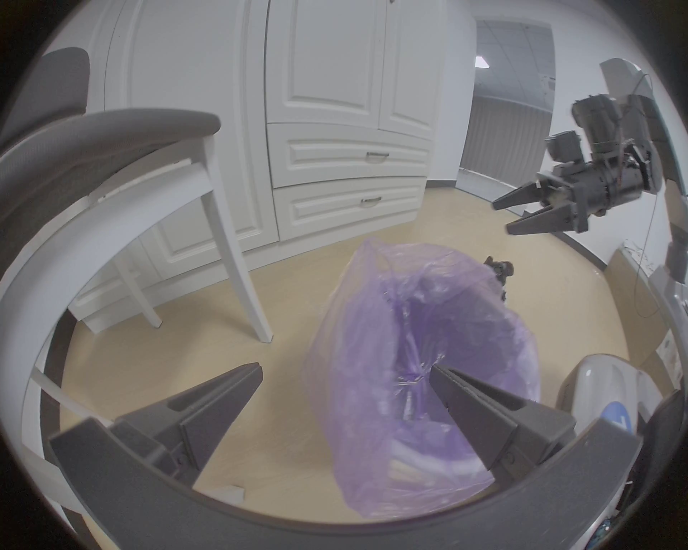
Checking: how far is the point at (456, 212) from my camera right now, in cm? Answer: 125.6cm
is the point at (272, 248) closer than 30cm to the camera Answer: No
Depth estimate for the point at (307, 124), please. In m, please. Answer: 0.434m
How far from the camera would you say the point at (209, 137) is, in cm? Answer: 15.7cm
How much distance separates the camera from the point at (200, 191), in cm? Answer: 16.8cm
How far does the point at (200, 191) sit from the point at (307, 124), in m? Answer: 0.432m
